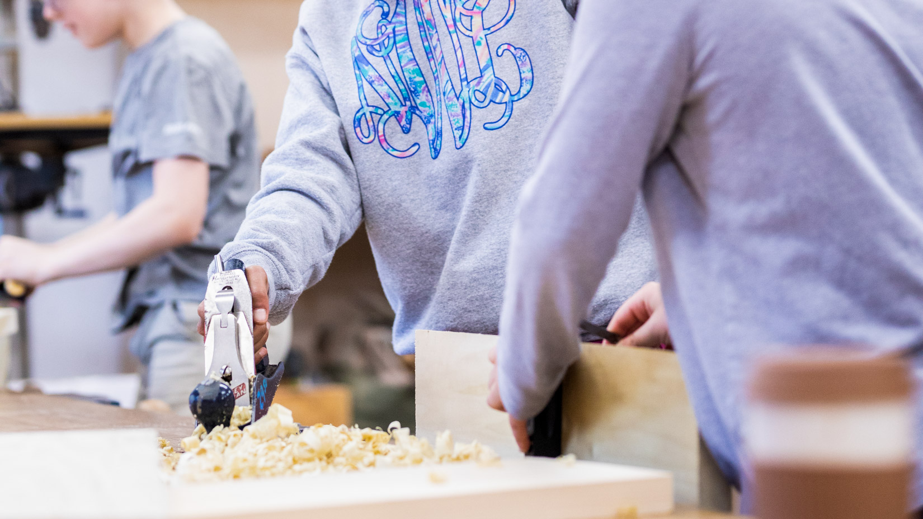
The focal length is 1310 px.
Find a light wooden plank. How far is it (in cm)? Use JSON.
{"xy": [593, 408], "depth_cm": 111.3}
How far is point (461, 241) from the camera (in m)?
1.412
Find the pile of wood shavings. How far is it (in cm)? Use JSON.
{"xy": [310, 449], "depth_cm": 111.3}
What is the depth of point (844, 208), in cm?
93.7
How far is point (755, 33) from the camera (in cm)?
93.3
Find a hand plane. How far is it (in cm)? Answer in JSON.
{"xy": [231, 354], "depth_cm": 126.1}
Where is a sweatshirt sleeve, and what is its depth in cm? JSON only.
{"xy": [300, 188], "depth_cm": 141.2}
